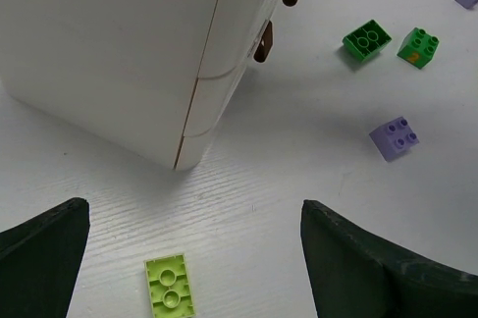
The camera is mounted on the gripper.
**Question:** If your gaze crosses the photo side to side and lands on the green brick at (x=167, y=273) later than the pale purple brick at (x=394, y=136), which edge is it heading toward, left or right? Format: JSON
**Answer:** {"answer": "left"}

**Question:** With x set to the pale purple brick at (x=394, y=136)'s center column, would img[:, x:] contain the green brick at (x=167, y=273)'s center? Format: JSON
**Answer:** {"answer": "no"}

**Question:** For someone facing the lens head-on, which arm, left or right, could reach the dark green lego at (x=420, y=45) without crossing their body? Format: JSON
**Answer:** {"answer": "left"}

